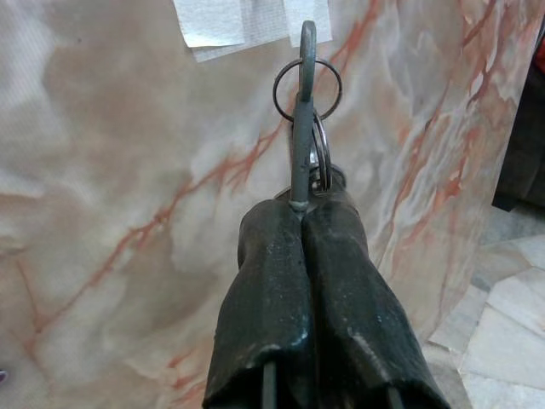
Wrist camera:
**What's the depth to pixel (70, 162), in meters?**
Its depth is about 0.146 meters.

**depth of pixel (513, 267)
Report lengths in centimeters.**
The depth is 104.8 centimeters.

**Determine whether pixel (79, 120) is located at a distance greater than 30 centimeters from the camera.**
No.

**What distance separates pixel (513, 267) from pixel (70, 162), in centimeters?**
Close to 124.5 centimeters.

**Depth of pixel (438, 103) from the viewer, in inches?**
Maybe 13.3 inches.

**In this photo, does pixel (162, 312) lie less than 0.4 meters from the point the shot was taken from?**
Yes.

